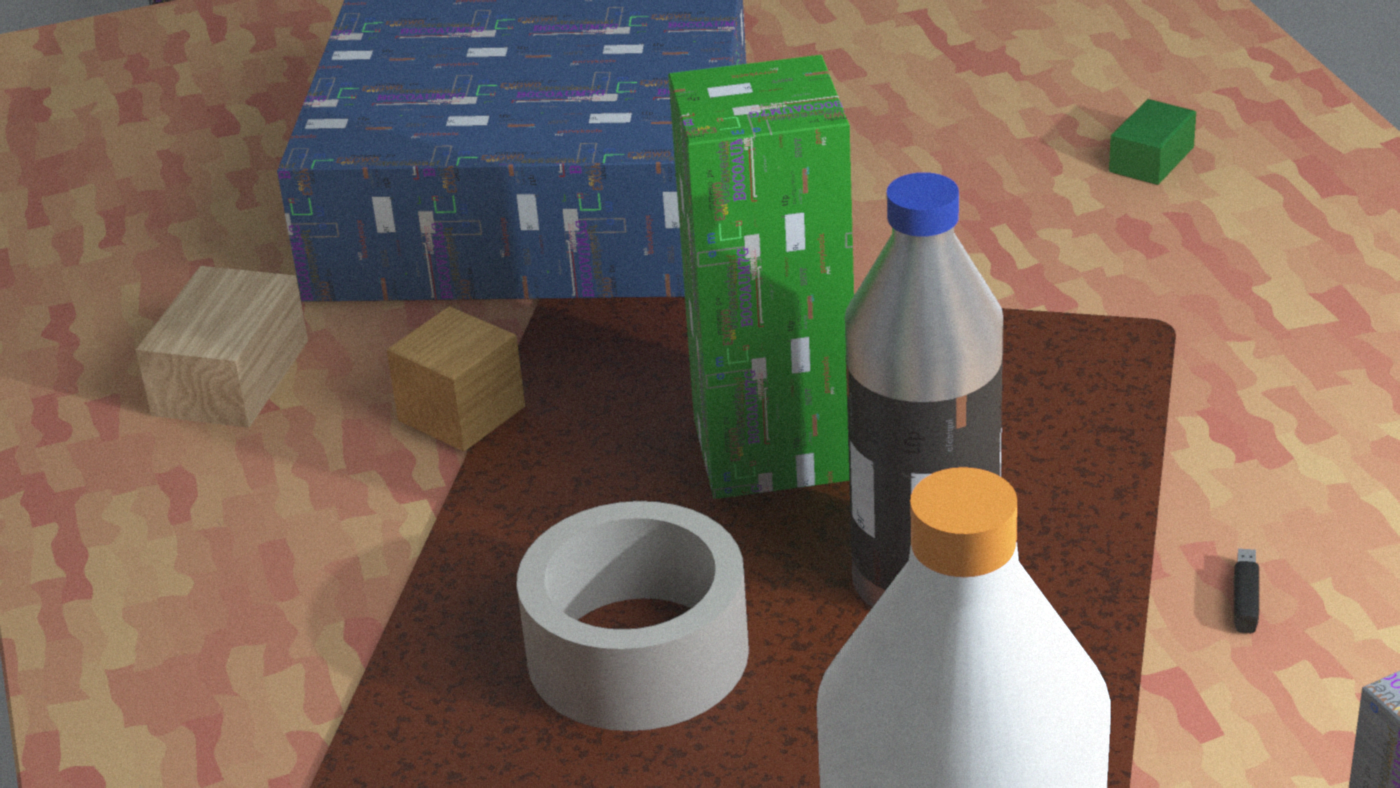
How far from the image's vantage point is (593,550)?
44.09 inches

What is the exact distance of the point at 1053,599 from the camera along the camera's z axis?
1.125 m

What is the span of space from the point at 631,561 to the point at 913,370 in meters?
0.177

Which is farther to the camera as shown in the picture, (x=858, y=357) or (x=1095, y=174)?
(x=1095, y=174)

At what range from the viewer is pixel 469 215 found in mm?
1322

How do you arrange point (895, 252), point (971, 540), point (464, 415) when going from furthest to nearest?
point (464, 415) → point (895, 252) → point (971, 540)

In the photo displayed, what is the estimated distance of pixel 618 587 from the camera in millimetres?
1138

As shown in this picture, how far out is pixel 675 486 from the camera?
3.970ft

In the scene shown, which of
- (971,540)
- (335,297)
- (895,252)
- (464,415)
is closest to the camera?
(971,540)

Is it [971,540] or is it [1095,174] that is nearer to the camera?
[971,540]

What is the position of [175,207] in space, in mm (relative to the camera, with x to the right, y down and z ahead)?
(-312, -111, 1459)

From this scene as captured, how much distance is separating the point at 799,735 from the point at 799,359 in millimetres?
190

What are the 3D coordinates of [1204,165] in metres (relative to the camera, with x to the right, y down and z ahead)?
(0.294, -0.133, 1.429)

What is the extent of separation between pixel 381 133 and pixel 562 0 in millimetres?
174

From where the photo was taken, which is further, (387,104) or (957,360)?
(387,104)

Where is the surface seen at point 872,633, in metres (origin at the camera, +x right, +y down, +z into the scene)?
(0.051, 0.070, 0.719)

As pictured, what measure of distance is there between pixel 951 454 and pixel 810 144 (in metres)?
0.152

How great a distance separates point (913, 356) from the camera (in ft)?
3.387

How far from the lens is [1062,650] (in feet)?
2.348

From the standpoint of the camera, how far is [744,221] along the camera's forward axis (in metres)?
1.109

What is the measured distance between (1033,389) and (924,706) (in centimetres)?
57.2

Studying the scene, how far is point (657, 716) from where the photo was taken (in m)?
1.069

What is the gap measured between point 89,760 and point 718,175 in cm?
38.0
